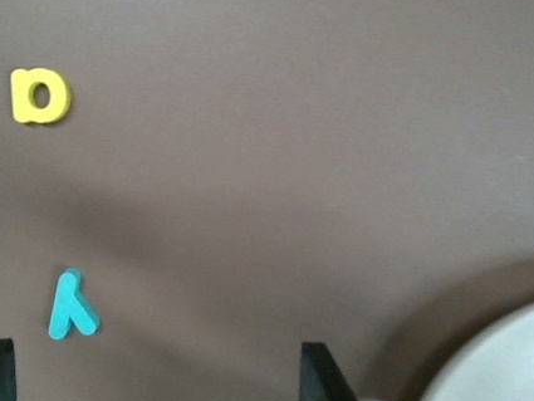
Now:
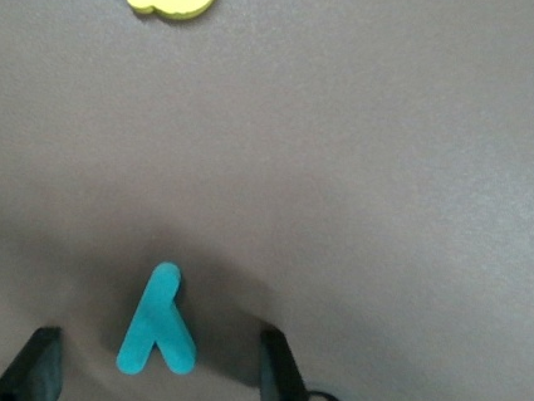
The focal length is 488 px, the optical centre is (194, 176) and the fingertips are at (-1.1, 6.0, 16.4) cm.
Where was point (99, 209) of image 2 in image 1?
[25, 240]
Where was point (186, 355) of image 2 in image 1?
[90, 322]
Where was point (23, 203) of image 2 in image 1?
out of view
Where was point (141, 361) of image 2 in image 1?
[63, 330]
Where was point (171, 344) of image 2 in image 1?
[80, 317]
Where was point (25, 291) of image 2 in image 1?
out of view
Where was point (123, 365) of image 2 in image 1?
[53, 334]
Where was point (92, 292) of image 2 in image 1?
[31, 292]
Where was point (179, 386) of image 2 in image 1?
[91, 342]
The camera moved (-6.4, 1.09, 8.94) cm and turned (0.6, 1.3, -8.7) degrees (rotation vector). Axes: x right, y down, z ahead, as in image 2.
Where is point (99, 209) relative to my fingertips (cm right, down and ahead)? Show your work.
In image 1: (25, 240)
Lens distortion: small
Corrected for the turn = (25, 240) rotated by (-0.6, -1.3, 8.7) degrees = (4, 218)
Shift in x = 4 − 99 = -95 px
Pixels from centre = 4 − 194 = -190 px
Depth = (focal length × move right − pixels from centre × move ahead) ÷ shift = (488 × (-6.4) − (-190) × 8.94) ÷ (-95) = (-3123.2 − (-1698.6)) ÷ (-95) = -1424.6 ÷ (-95) = 15.0 cm
Right of the camera = (x − centre x) × depth ÷ focal length = (99 − 194) × 15.0 ÷ 488 = -2.9 cm
Down from the camera = (y − centre y) × depth ÷ focal length = (209 − 176) × 15.0 ÷ 488 = 1.0 cm
From the fingertips = (right, down, depth) − fingertips = (-2.9, 1.0, 15.0) − (-1.1, 6.0, 16.4) = (-1.8, -5.0, -1.4) cm
Between the fingers? no
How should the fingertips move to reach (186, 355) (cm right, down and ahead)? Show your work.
In image 1: (90, 322)
Lens distortion: small
Corrected for the turn = (90, 322) rotated by (-0.6, -1.3, 8.7) degrees = (57, 310)
Shift in x = 57 − 186 = -129 px
Pixels from centre = 57 − 194 = -137 px
Depth = (focal length × move right − pixels from centre × move ahead) ÷ shift = (488 × (-6.4) − (-137) × 8.94) ÷ (-129) = (-3123.2 − (-1224.78)) ÷ (-129) = -1898.42 ÷ (-129) = 14.7 cm
Right of the camera = (x − centre x) × depth ÷ focal length = (186 − 194) × 14.7 ÷ 488 = -0.2 cm
Down from the camera = (y − centre y) × depth ÷ focal length = (355 − 176) × 14.7 ÷ 488 = 5.4 cm
From the fingertips = (right, down, depth) − fingertips = (-0.2, 5.4, 14.7) − (-1.1, 6.0, 16.4) = (0.9, -0.6, -1.7) cm
Between the fingers? yes
